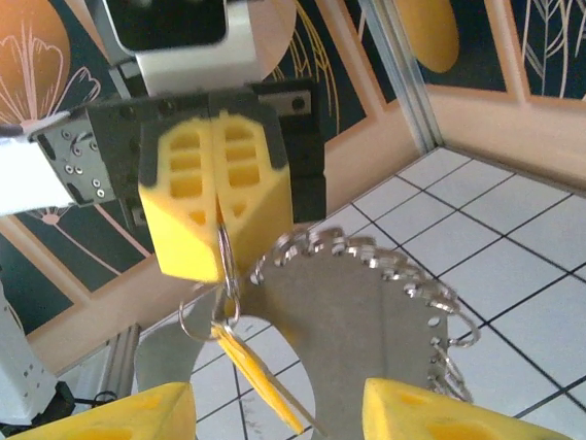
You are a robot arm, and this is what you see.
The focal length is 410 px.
Query: Which way should I jog the tool to line it up with the yellow tag seen at (236, 349), left or right?
Result: left
Query: what's the forward distance to the yellow tag seen at (236, 349) from the fingertips along the approach axis
Give it in centimetres. Roughly is fine.
Result: 3
